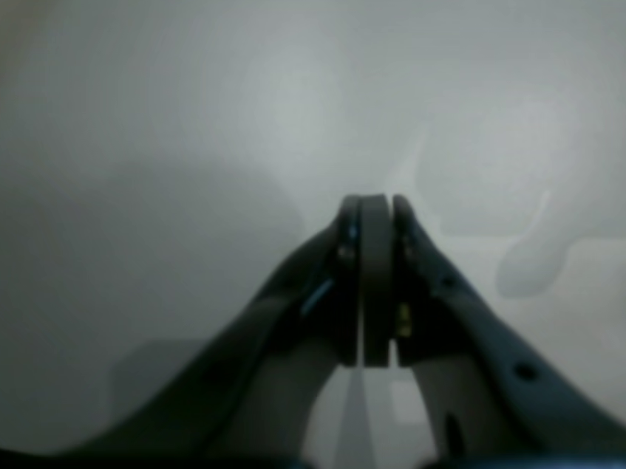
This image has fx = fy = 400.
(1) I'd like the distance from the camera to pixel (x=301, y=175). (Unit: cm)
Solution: 15.0 cm
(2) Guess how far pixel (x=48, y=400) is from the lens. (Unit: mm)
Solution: 165 mm
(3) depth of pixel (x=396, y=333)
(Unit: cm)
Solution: 9.4 cm
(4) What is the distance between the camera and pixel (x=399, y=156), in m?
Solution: 0.142 m
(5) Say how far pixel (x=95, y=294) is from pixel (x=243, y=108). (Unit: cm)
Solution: 8.9 cm
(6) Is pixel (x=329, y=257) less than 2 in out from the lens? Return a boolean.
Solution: False
